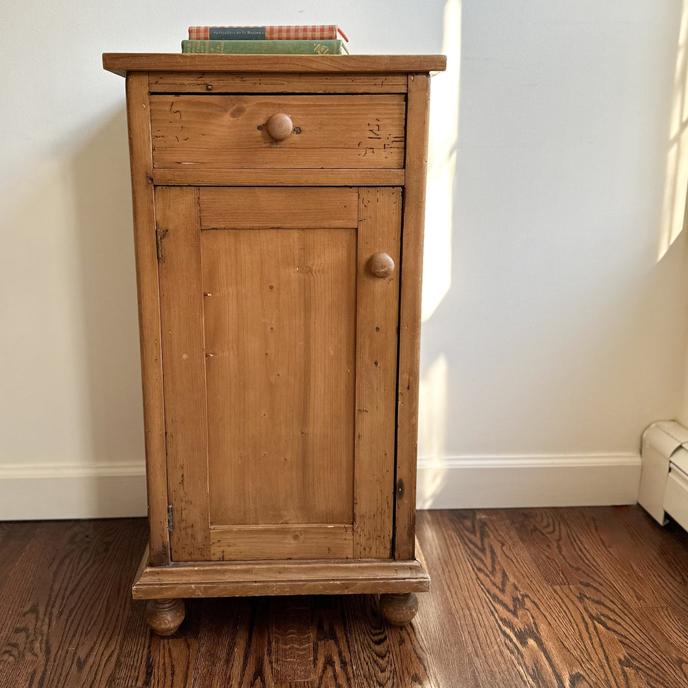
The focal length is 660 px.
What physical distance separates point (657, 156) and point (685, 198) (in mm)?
141

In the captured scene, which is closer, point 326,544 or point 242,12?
point 326,544

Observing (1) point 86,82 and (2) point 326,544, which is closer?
(2) point 326,544

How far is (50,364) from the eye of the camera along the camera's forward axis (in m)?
1.72

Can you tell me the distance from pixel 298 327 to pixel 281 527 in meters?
0.40

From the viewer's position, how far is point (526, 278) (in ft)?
5.75

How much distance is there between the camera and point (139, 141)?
1138 millimetres

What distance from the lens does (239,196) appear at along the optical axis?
1.17 meters

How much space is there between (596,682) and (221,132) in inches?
46.7

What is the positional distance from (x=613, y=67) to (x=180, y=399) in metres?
1.32

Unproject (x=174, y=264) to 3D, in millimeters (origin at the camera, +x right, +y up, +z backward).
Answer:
(-304, 142, -1185)

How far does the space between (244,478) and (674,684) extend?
0.87 meters

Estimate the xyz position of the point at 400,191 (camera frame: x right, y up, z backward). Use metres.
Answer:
(0.10, 0.27, -1.18)

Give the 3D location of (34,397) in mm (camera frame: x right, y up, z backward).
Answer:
(-810, -140, -1734)

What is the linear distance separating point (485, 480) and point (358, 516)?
0.66 m

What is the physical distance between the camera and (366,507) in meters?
1.29

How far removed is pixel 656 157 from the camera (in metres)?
1.70

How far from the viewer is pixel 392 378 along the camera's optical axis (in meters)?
1.25

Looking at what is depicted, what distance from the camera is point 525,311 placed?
1771 millimetres

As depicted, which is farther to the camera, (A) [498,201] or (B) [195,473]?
(A) [498,201]

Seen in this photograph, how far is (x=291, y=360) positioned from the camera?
1.24 metres
